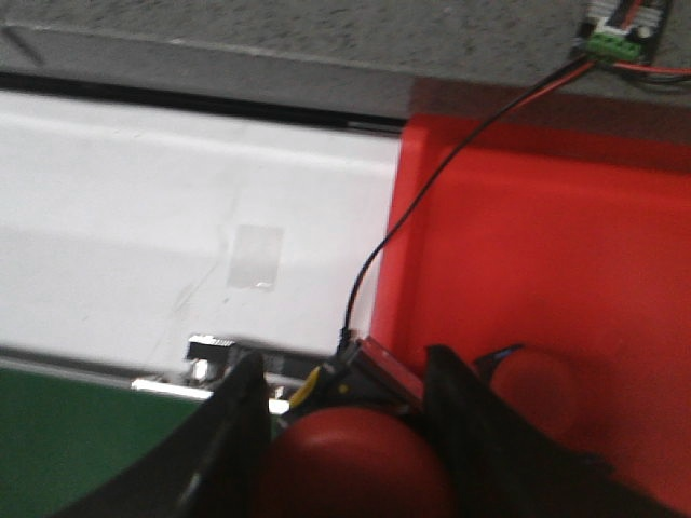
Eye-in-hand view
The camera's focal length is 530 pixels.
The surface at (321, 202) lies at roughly 13.2 inches from the camera.
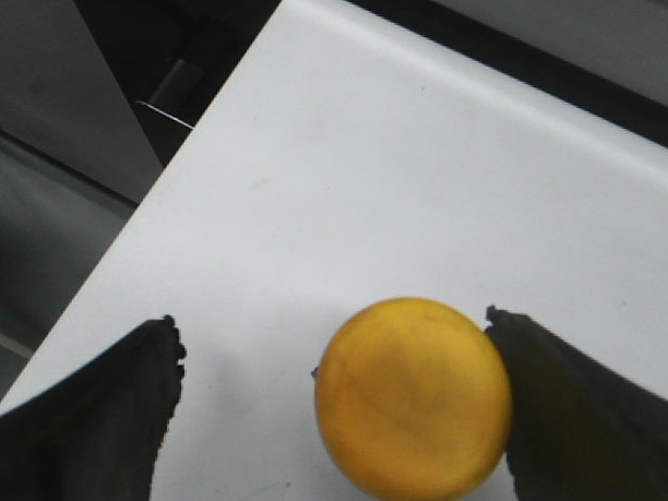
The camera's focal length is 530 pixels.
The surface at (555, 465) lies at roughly 3.5 inches from the camera.
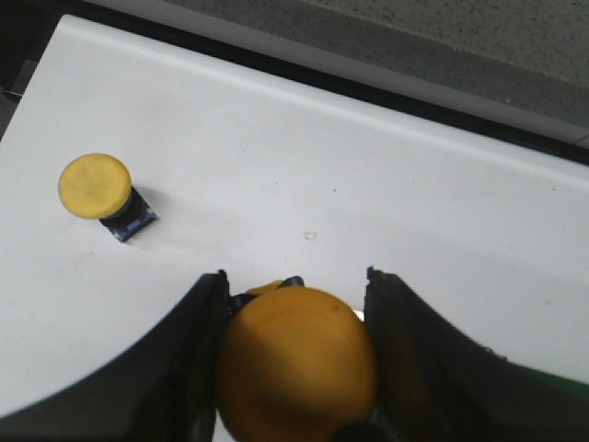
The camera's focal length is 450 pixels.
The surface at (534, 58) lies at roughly 10.7 inches from the camera.
